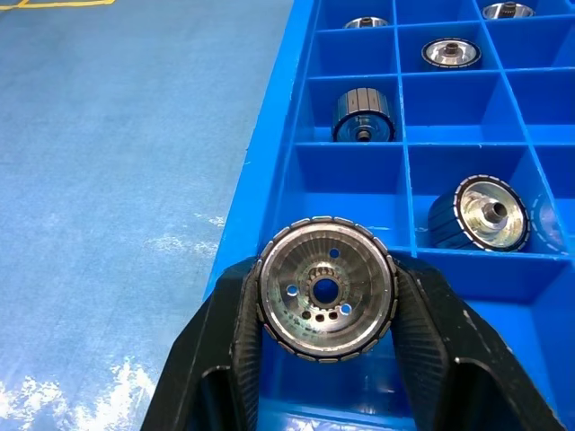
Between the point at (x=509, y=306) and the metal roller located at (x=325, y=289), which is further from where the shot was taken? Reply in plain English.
That would be the point at (x=509, y=306).

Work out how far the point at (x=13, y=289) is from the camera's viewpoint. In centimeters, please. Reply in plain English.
I'd say 19.3 centimetres.

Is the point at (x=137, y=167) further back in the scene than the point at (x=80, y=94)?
nope

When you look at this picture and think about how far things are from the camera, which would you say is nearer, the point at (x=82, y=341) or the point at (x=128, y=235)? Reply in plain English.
Should be the point at (x=82, y=341).

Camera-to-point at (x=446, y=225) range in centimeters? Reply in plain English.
Close to 14.2 centimetres.

